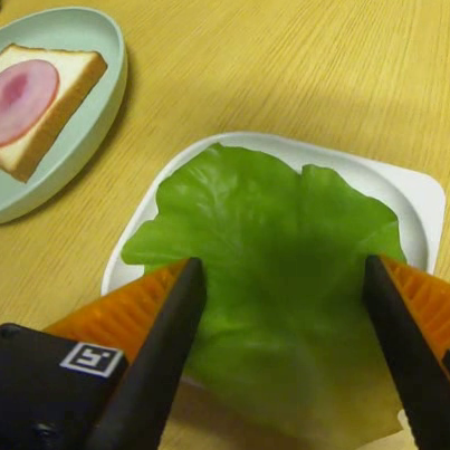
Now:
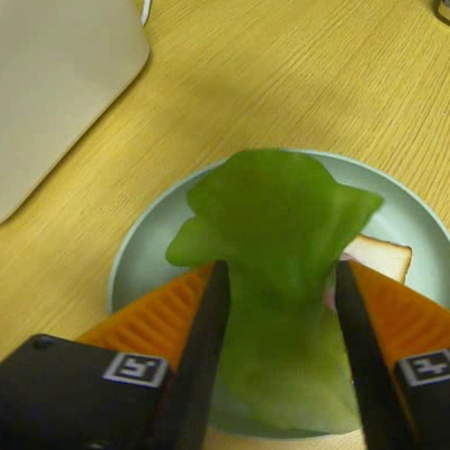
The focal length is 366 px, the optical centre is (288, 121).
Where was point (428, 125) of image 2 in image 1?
out of view
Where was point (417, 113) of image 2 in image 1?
out of view
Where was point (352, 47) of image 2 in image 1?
out of view
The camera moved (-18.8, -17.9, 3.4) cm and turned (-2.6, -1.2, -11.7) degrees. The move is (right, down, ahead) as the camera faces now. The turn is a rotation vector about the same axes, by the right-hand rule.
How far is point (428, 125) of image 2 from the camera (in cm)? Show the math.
In image 1: out of view, so can't triangulate
Estimated depth ~ 28.3 cm
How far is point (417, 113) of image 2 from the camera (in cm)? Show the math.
In image 1: out of view, so can't triangulate
Estimated depth ~ 28.9 cm
